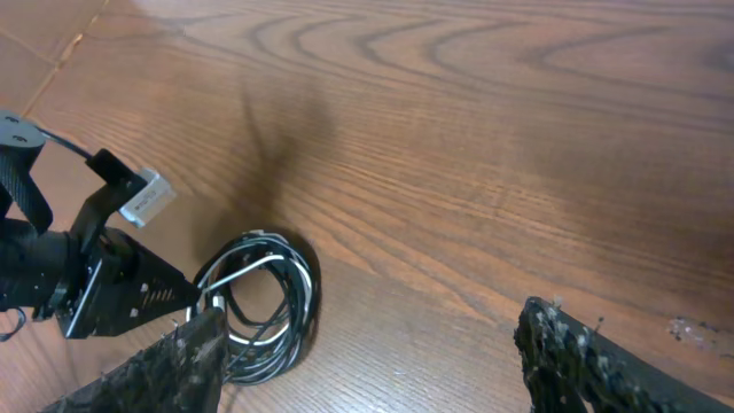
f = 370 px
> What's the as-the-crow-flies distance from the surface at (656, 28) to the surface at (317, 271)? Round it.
Around 0.37 m.
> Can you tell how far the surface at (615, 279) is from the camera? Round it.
Around 0.26 m.
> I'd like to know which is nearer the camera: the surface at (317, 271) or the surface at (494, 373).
The surface at (494, 373).
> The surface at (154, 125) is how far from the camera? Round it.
Around 0.56 m.
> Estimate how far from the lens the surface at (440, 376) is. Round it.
Around 0.28 m.
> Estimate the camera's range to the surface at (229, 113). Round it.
Around 0.50 m.
